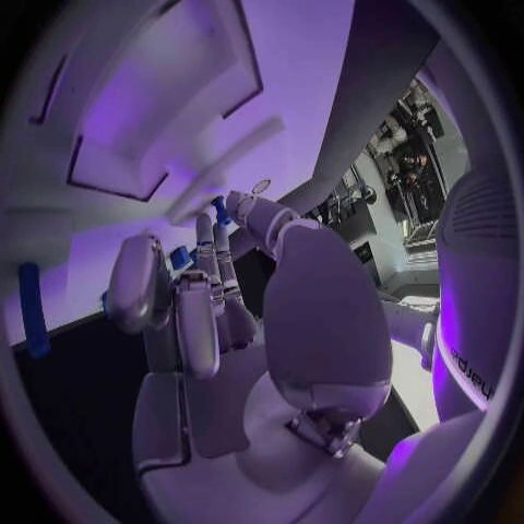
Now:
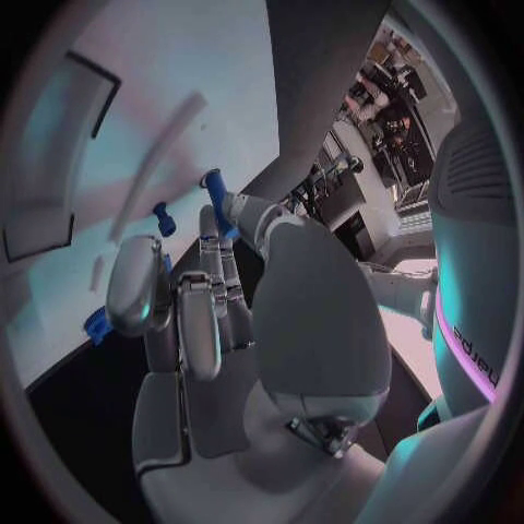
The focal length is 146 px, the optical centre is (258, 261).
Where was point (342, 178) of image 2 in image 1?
[355, 207]
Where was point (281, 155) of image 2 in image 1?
[312, 178]
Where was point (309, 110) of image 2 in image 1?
[342, 144]
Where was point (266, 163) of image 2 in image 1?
[299, 182]
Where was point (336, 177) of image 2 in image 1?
[350, 205]
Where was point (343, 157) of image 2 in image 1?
[358, 187]
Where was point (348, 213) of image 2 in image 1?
[358, 242]
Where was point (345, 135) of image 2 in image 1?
[362, 166]
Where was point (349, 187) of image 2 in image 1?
[361, 217]
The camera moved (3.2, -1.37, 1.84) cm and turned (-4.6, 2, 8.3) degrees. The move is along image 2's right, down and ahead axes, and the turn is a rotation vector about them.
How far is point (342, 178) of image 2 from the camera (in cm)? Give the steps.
In image 1: (355, 207)
Lens distortion: too large to triangulate
Estimated depth ≈ 125.6 cm
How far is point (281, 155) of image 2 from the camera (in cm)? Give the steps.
In image 1: (312, 178)
Lens distortion: too large to triangulate
Estimated depth ≈ 22.1 cm
